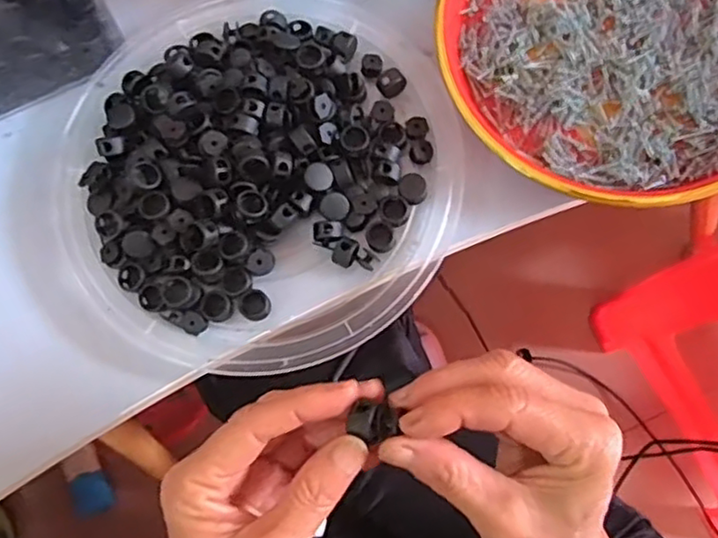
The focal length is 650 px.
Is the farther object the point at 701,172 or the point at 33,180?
the point at 33,180

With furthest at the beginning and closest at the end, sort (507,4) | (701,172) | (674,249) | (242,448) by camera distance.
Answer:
(674,249) > (507,4) > (701,172) > (242,448)

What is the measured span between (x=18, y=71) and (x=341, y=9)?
19.3 cm

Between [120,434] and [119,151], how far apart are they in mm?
465

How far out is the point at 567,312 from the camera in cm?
106.4

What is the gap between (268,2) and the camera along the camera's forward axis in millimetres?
422

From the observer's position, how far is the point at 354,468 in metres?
0.25

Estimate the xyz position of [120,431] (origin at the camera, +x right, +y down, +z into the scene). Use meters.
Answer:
(-0.266, 0.184, 0.761)

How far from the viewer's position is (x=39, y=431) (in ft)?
1.24

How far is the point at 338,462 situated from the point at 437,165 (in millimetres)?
198

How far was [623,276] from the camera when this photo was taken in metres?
1.02

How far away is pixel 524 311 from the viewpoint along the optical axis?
1088 millimetres

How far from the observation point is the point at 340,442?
0.839ft

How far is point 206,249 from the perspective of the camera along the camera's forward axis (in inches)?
14.71

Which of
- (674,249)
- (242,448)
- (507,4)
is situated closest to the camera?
(242,448)

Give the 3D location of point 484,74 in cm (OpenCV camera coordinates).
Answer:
(7.9, -11.9, 39.6)

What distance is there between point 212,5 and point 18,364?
24.8 cm

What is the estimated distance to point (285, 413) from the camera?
0.25m

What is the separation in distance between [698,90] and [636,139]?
4.8 cm

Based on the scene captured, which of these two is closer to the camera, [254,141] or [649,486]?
[254,141]

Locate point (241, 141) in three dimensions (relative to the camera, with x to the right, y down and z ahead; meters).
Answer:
(-0.065, -0.073, 0.382)

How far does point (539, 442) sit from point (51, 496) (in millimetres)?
1008

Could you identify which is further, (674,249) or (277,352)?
(674,249)
